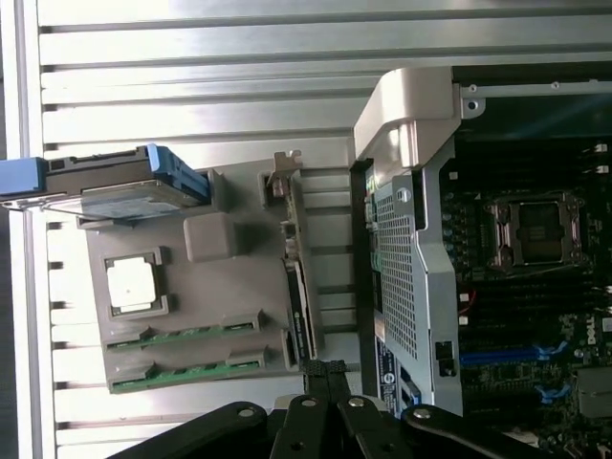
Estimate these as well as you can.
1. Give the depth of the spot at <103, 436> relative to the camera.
~36.9 centimeters
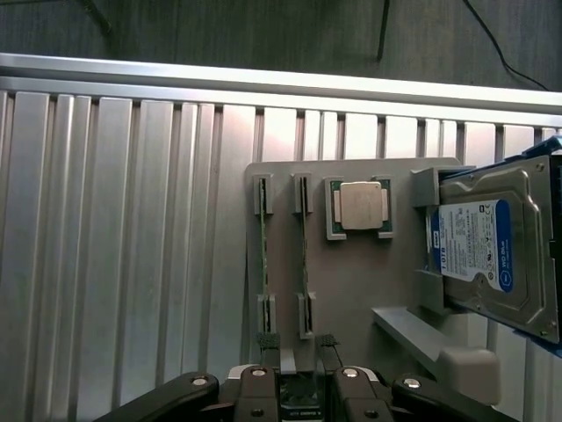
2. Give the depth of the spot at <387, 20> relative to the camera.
~124.2 centimeters
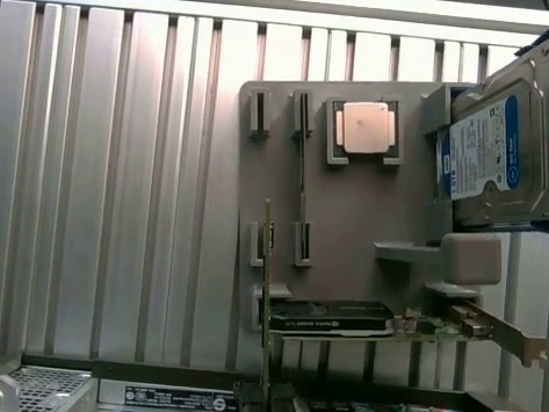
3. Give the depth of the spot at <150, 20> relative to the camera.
~40.6 centimeters
